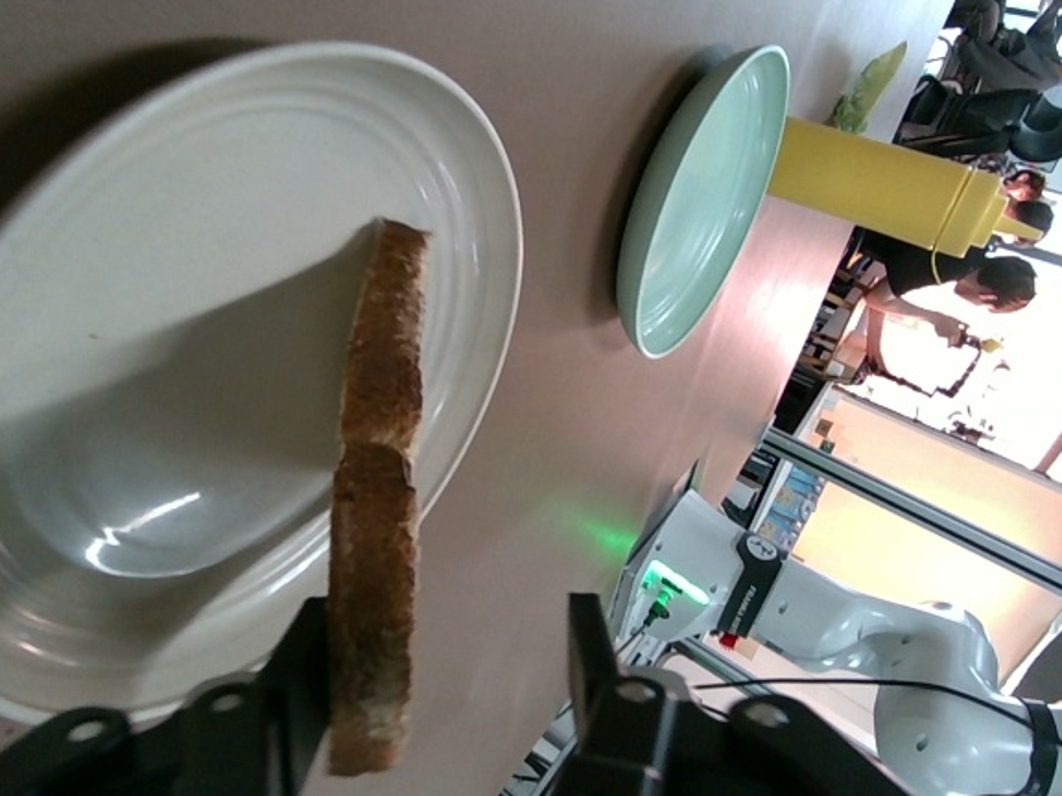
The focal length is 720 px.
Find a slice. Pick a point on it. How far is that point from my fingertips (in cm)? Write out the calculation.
Where the fingertips would meet: at (457, 631), depth ≈ 16.4 cm
Slice: at (375, 518), depth ≈ 15.4 cm
Forward = object depth - fingertip depth = 15.4 - 16.4 = -1.0 cm
Right of the fingertips ≈ -1.7 cm
Down from the fingertips ≈ -2.8 cm
Straight-line distance = √(forward² + right² + down²) = √((-1.0)² + (-1.7)² + (-2.8)²) = 3.4 cm
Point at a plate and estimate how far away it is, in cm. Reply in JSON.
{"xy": [128, 373], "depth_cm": 17.1}
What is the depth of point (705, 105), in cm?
36.5
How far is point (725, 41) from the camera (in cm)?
41.6
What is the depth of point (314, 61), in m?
0.162
